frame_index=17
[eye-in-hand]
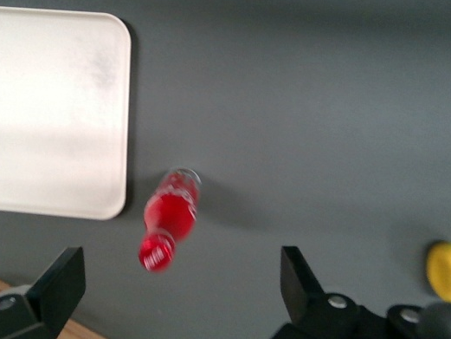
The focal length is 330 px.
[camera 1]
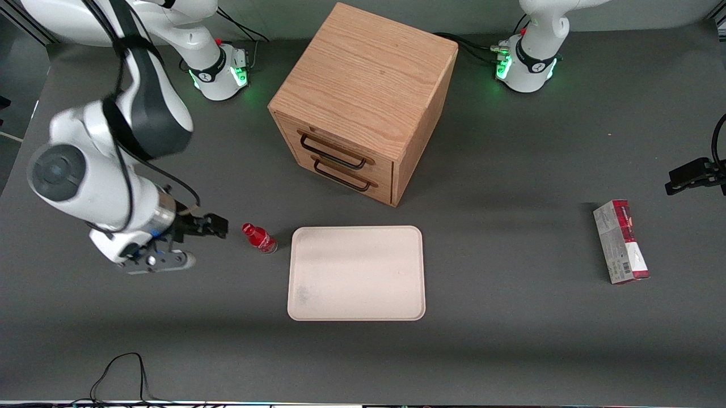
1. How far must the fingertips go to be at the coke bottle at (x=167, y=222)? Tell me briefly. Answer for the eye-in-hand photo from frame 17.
Estimated at 14.9 cm.
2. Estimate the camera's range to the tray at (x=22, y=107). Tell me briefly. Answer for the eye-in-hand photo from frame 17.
Roughly 44.1 cm.
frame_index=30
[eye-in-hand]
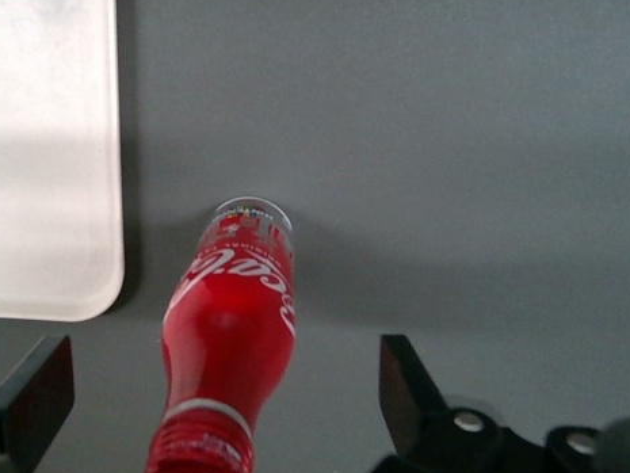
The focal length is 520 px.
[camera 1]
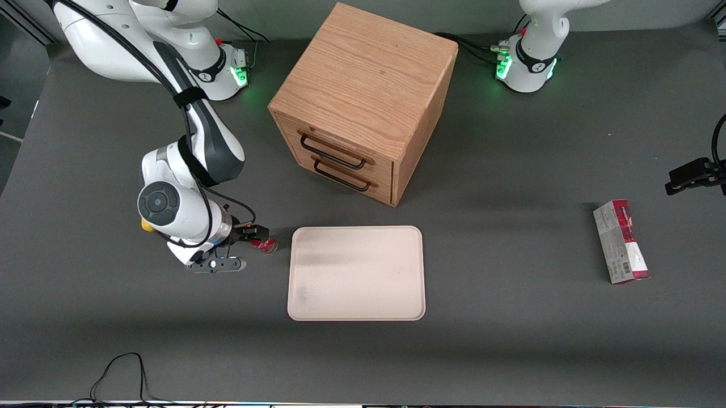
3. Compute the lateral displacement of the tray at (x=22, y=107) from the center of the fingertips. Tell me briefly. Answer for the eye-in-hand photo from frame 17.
About 22.7 cm to the left, I think.
